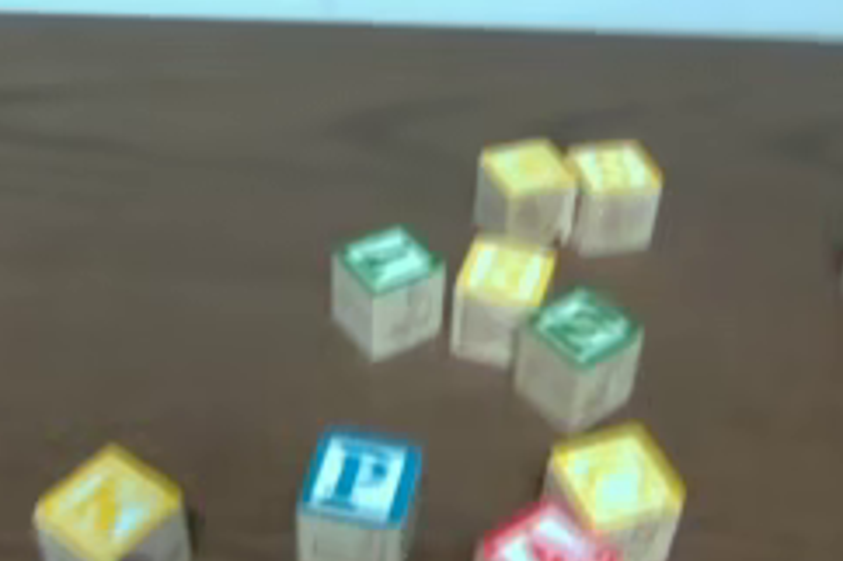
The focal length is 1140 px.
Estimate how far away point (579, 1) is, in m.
0.59
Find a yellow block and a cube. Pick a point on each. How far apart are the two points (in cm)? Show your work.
Yellow block: pixel (113, 503), depth ≈ 31.1 cm
Cube: pixel (360, 486), depth ≈ 31.8 cm
Offset in the image plane ≈ 6.8 cm
Depth offset = 31.8 − 31.1 = 0.7 cm
Straight-line distance = √(offset in the image plane² + depth offset²) = √(6.8² + 0.7²) = 6.8 cm
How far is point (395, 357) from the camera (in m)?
0.40
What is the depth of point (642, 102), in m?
0.54
